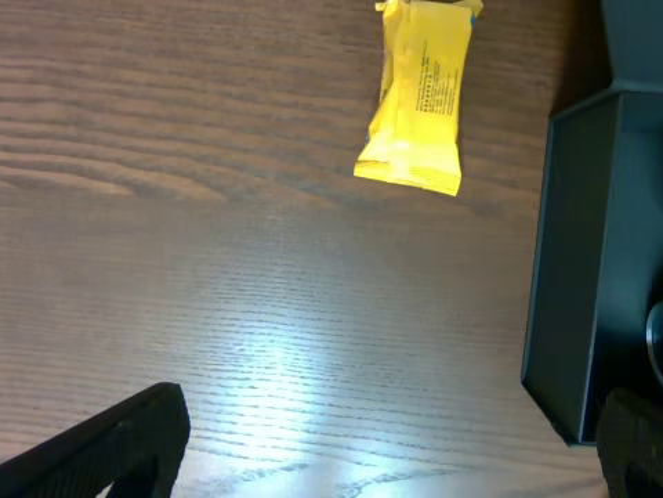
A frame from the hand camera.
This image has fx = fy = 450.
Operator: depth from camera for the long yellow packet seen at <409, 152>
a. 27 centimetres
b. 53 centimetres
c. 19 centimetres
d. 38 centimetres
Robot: a.
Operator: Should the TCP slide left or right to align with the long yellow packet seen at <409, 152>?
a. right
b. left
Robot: a.
